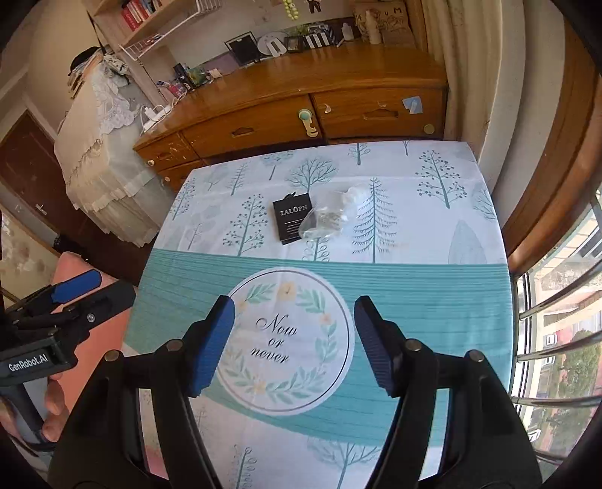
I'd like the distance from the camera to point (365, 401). 20.4 cm
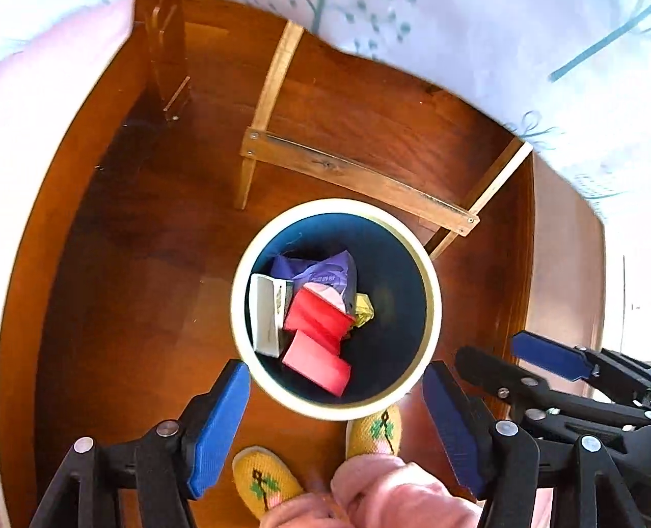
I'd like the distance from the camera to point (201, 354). 53.1 cm
